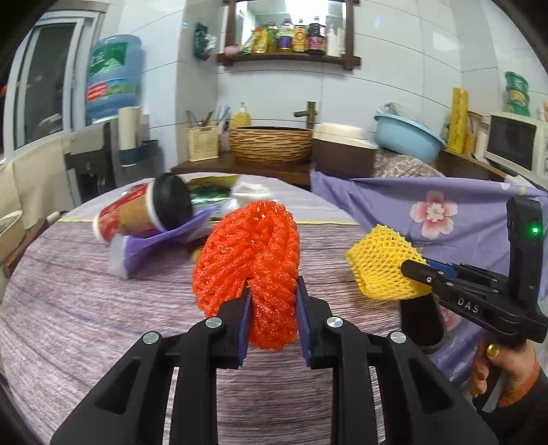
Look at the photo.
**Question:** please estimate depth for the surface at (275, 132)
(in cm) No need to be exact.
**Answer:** 68 cm.

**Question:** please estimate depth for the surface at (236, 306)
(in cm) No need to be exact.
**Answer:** 9 cm.

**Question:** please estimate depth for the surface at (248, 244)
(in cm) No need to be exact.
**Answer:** 13 cm.

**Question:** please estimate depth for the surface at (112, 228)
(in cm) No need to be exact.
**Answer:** 25 cm.

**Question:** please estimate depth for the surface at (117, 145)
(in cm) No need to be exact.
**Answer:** 59 cm.

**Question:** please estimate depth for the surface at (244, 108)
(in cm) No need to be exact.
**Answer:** 99 cm.

